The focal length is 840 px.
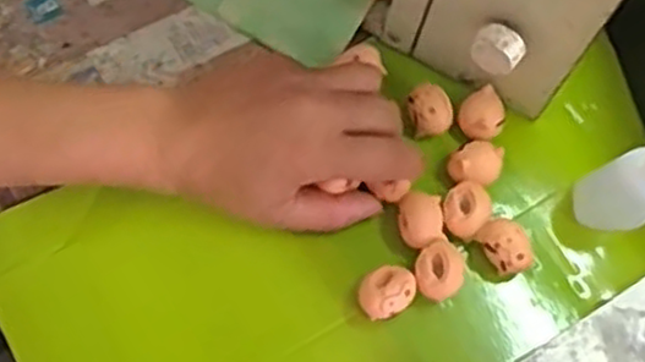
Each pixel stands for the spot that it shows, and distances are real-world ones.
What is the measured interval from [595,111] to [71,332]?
32.6 cm

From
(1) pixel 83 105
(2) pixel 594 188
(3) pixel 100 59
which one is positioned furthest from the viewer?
(3) pixel 100 59

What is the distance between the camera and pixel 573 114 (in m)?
0.505

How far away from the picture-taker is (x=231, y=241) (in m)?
0.450

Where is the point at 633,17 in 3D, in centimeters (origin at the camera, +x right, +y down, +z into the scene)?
(19.3, -10.1, 52.2)

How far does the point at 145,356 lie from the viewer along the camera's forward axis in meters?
0.431

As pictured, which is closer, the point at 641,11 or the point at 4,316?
the point at 4,316

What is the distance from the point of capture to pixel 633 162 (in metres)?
0.430

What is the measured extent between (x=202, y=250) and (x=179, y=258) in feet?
0.043

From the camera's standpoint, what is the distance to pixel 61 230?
1.461 feet

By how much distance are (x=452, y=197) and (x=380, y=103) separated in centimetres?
6.9

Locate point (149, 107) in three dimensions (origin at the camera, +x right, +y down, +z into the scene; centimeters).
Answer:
(-8.7, -3.7, 42.1)

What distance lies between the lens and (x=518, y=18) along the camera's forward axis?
0.429 m

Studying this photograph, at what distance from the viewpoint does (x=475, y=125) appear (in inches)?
18.83

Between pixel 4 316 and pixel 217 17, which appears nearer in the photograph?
pixel 4 316

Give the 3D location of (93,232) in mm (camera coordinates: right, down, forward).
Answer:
(-121, 28, 447)

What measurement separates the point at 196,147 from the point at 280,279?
0.276ft

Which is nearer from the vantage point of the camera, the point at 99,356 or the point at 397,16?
the point at 99,356

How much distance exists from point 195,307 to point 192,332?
13 millimetres

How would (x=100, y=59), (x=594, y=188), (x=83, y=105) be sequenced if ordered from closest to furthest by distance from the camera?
(x=83, y=105) < (x=594, y=188) < (x=100, y=59)

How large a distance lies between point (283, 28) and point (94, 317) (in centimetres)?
19.9

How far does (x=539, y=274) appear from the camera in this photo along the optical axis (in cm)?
46.7

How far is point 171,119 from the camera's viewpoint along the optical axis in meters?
0.423
